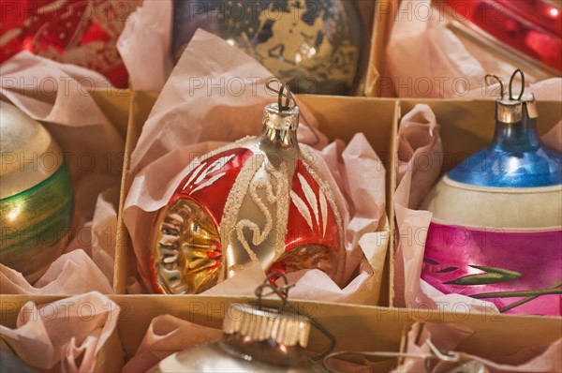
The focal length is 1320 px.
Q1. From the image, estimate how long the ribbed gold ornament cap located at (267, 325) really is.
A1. 2.1 centimeters

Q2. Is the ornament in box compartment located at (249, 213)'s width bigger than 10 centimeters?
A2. no

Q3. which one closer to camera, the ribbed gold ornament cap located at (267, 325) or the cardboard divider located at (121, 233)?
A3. the ribbed gold ornament cap

